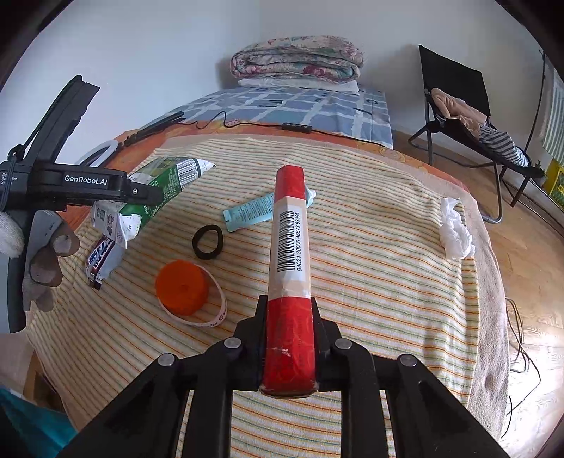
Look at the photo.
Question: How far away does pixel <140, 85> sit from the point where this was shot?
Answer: ~0.574m

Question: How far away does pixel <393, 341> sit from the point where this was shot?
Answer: ~0.151m

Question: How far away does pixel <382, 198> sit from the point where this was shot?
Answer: ~0.254m

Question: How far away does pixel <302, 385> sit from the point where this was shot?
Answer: ~0.064m

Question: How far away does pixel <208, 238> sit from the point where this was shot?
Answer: ~0.216m

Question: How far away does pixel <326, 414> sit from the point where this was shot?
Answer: ~0.117m

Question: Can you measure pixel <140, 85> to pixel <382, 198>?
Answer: ~1.011m

